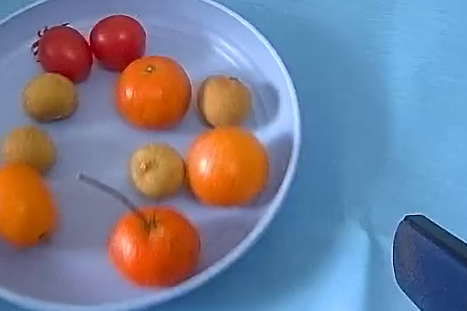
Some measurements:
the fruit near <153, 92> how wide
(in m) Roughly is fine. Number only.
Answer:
0.04
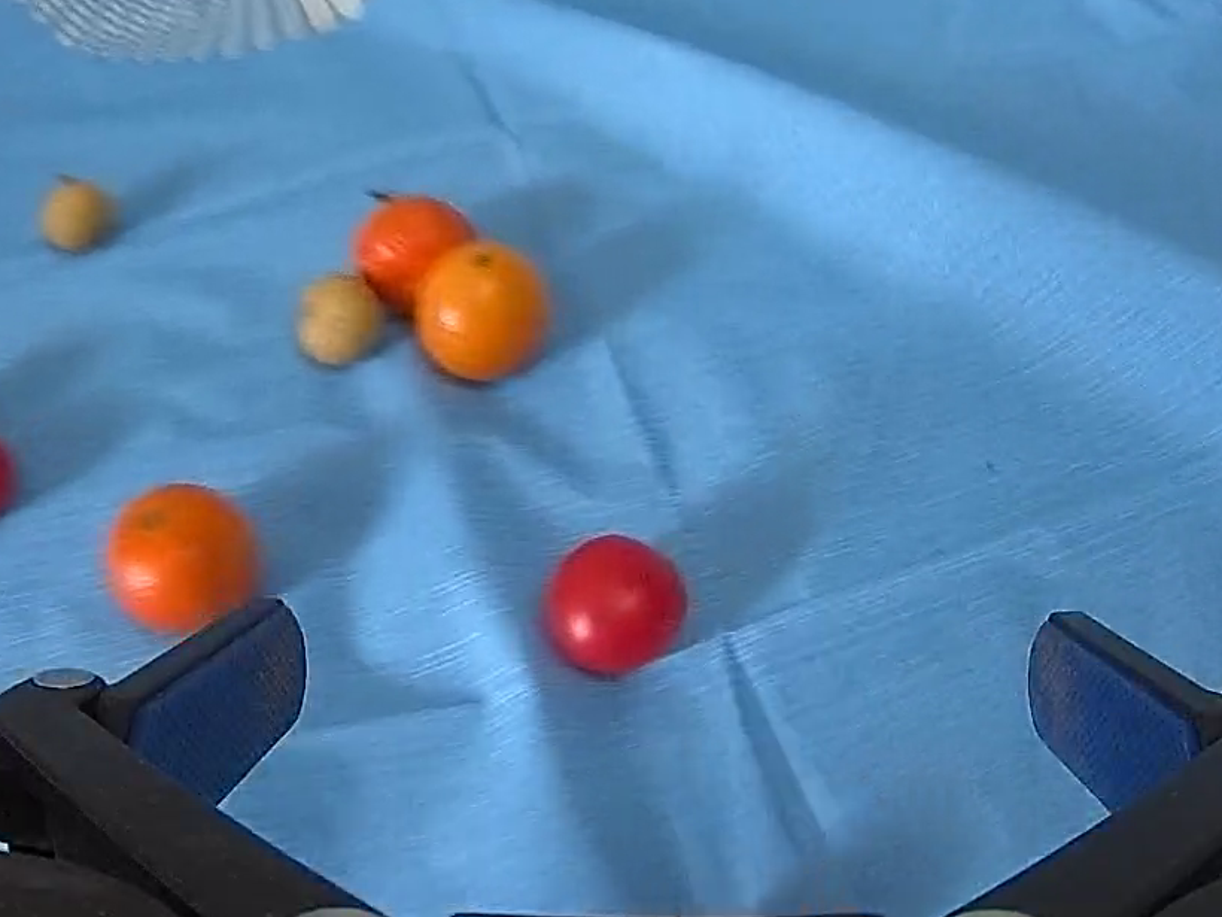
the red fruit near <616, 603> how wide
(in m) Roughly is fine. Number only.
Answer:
0.03
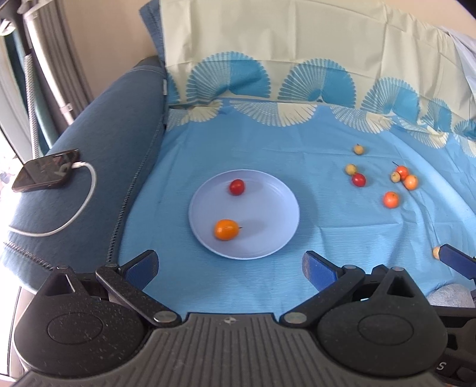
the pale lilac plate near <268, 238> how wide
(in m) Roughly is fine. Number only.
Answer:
0.20
